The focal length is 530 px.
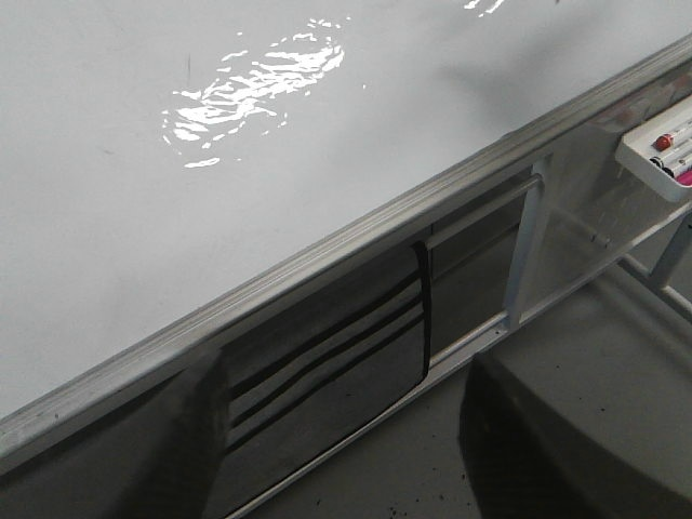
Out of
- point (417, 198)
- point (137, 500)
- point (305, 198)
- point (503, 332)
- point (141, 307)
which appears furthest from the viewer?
point (503, 332)

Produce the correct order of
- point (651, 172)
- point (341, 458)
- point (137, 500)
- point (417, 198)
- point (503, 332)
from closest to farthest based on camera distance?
point (137, 500)
point (417, 198)
point (651, 172)
point (503, 332)
point (341, 458)

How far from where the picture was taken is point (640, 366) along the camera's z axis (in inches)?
44.51

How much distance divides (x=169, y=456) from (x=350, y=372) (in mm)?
469

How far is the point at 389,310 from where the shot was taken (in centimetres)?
49.8

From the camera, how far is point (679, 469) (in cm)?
99.3

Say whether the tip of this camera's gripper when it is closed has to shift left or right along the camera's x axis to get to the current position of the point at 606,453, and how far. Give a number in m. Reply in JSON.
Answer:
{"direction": "right", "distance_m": 0.038}

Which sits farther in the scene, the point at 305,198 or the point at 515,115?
the point at 515,115

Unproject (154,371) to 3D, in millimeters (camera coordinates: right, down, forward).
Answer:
(-113, 78, 315)

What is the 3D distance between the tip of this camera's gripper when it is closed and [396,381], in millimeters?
526

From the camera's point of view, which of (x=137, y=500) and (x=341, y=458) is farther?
(x=341, y=458)

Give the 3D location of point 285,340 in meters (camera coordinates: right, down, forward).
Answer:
(-0.050, 0.084, 0.439)

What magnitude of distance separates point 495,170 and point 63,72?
27.7 centimetres

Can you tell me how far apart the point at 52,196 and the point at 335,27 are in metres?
0.185

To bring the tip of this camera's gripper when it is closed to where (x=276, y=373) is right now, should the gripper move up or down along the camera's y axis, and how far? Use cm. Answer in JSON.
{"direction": "down", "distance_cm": 8.3}

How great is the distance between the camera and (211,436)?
0.100 metres

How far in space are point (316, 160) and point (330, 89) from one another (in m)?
0.044

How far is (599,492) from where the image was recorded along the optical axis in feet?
0.224

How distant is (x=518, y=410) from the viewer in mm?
89

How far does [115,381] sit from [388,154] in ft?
0.703

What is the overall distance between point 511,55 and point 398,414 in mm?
890

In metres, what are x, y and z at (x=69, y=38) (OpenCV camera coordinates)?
(-0.140, -0.101, 0.273)

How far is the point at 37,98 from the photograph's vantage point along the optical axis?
272 millimetres

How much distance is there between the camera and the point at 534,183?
0.510 m

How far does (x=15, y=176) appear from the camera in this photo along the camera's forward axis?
27.4 cm

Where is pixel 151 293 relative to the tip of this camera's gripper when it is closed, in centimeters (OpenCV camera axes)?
(-11.2, -0.1, 19.2)

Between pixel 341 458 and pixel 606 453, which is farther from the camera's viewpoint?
pixel 341 458
